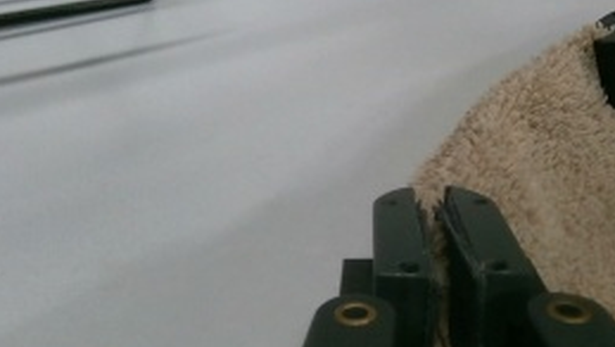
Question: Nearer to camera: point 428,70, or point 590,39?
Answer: point 590,39

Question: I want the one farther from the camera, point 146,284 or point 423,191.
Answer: point 146,284

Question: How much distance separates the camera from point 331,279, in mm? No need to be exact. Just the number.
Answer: 157

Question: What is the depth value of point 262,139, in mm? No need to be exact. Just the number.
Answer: 187

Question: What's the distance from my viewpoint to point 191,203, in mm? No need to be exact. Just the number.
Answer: 167

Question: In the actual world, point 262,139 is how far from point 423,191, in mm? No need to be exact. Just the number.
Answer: 90

